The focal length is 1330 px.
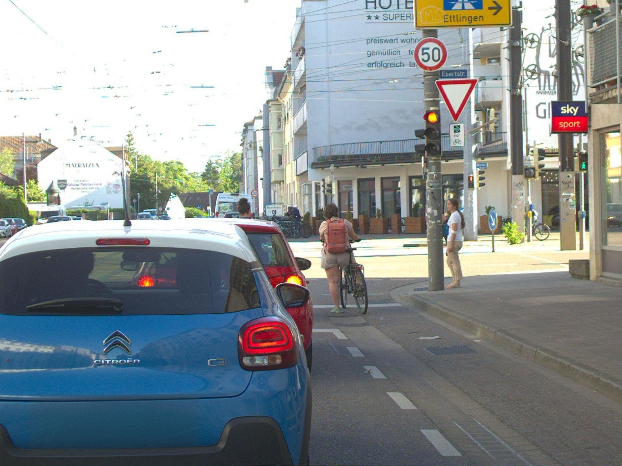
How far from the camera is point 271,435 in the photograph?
560 cm

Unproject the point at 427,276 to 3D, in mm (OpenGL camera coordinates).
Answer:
(2554, -944, -29082)

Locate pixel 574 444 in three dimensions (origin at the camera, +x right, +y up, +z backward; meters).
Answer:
(1.73, -1.38, -8.72)

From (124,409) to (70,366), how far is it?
30cm

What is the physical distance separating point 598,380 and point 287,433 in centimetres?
604

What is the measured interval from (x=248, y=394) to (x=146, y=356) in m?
0.46

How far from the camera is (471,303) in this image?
19.4 metres

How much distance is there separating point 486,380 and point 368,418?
2.33m

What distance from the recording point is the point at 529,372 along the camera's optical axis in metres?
12.4

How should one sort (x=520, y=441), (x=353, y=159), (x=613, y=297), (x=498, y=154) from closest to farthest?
(x=520, y=441), (x=613, y=297), (x=498, y=154), (x=353, y=159)

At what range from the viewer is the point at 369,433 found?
9344mm

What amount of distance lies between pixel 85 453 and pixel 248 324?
0.88m

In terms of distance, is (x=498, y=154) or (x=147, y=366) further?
(x=498, y=154)

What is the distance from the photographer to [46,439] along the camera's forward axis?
551cm

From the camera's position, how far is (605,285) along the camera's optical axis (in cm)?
2197

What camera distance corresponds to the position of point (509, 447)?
28.8ft

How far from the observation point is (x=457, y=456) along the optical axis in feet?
27.7

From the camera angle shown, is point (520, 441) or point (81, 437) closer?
point (81, 437)

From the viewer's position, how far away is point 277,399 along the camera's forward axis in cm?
568

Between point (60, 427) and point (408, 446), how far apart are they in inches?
152

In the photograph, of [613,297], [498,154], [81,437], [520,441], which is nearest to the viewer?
[81,437]

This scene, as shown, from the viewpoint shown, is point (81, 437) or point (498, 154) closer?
point (81, 437)

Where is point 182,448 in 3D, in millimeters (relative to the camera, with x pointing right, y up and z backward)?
(-534, -894, -5554)
